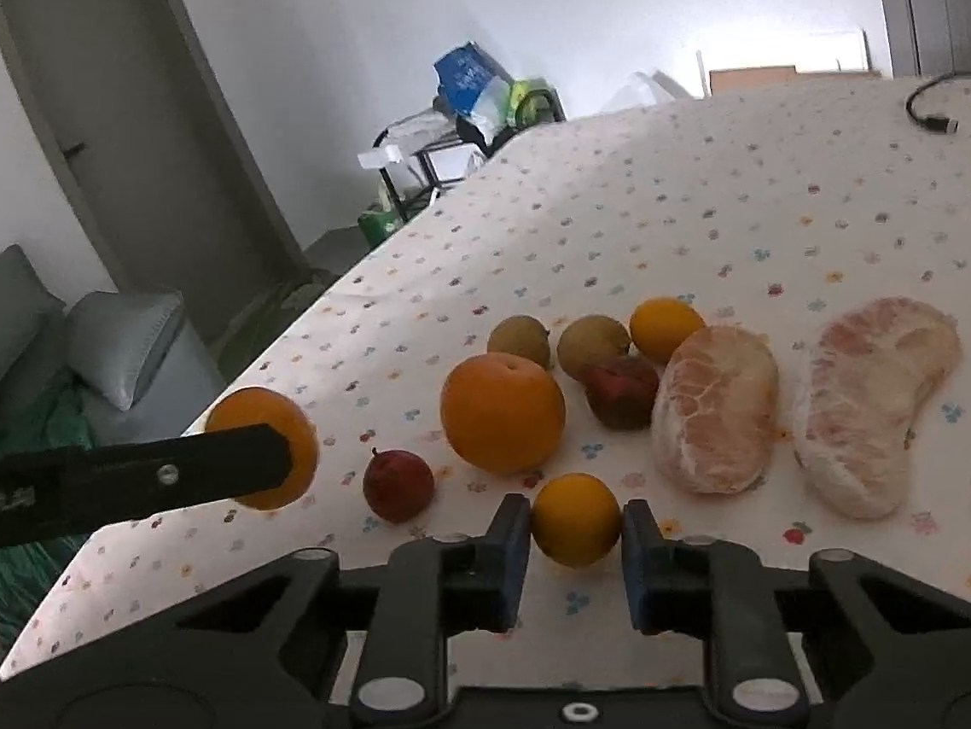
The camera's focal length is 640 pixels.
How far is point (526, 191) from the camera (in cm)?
43.0
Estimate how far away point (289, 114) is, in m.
2.292
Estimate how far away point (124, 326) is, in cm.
129.2
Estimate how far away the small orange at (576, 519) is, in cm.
14.1
